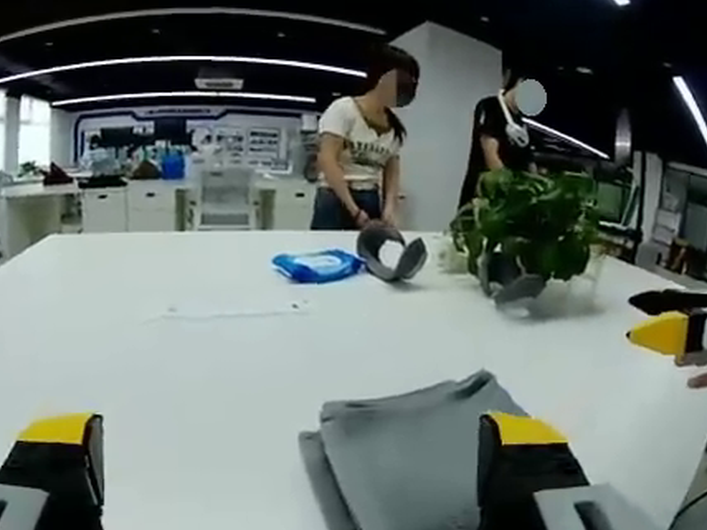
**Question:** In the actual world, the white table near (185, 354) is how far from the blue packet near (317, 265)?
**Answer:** Taking depth into account, the white table near (185, 354) and the blue packet near (317, 265) are 38.1 centimeters apart.

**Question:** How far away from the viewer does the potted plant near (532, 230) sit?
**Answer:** The range from the camera to the potted plant near (532, 230) is 66.7 centimeters.

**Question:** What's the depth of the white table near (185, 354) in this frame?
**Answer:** Seen from the camera, the white table near (185, 354) lies at a depth of 38.8 centimeters.

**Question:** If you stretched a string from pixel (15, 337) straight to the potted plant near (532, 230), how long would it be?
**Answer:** The distance from pixel (15, 337) to the potted plant near (532, 230) is 93.7 centimeters.

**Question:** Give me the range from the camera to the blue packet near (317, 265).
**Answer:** The distance between the lens and the blue packet near (317, 265) is 72.8 centimeters.

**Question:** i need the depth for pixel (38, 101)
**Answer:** From the lens, pixel (38, 101) is about 380.2 centimeters away.

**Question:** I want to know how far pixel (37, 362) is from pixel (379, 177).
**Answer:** The vector from pixel (37, 362) to pixel (379, 177) has a length of 139.1 centimeters.

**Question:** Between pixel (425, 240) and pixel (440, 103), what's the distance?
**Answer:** From pixel (425, 240) to pixel (440, 103) it is 260.3 centimeters.

